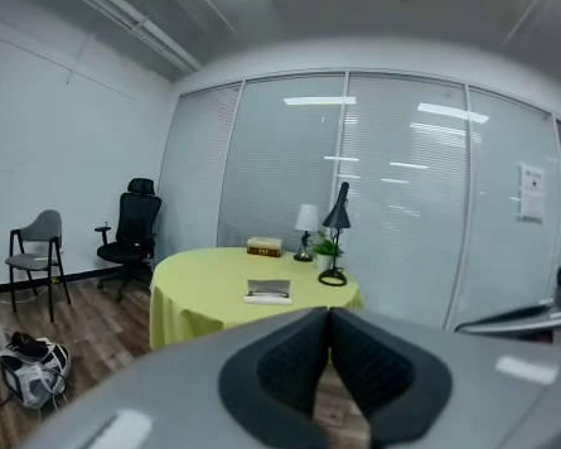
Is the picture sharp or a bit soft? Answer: A bit soft and grainy
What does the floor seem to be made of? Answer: Wood or wood-look planks
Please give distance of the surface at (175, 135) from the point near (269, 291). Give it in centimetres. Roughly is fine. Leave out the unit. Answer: 244
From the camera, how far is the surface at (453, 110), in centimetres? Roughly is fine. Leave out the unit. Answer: 101
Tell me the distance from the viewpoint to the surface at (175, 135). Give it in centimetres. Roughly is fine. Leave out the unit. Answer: 223
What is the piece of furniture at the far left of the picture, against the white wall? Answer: A grey chair with dark legs
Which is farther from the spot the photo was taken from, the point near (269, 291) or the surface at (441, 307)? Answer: surface at (441, 307)
